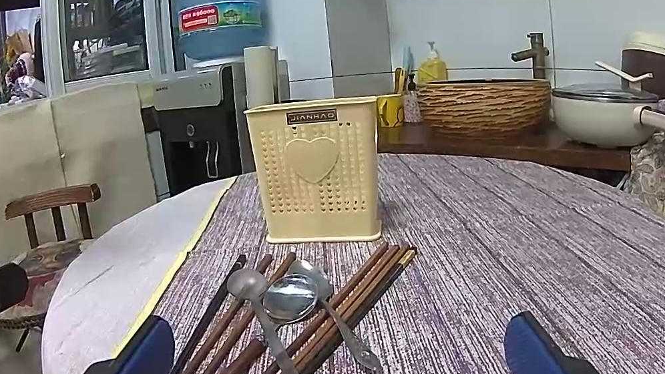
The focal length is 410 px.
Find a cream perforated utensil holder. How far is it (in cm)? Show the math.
Location: (315, 152)
Edge pixels: (310, 101), (316, 240)
Apparent size = sqrt((316 - 310)^2 + (240 - 101)^2) = 139 px
Real size ≈ 15.5 cm
Distance = focal length * real size / apparent size = 410 * 15.5 / 139 = 45.7 cm
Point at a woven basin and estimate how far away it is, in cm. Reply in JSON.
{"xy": [475, 107], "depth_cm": 93.1}
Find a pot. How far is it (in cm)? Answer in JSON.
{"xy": [601, 116], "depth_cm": 74.1}
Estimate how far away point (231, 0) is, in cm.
102.5
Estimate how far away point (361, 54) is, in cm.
126.6
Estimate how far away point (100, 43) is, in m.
1.058
